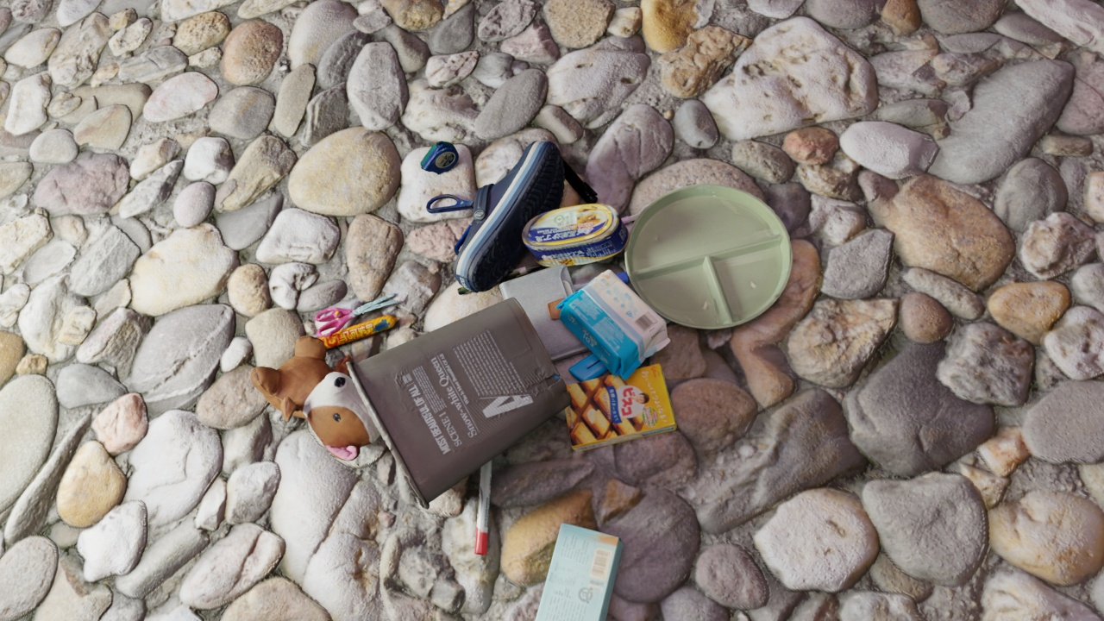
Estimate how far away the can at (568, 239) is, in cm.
112.9
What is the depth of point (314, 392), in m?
1.034
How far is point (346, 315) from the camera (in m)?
1.179
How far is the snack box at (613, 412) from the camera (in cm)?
105.1
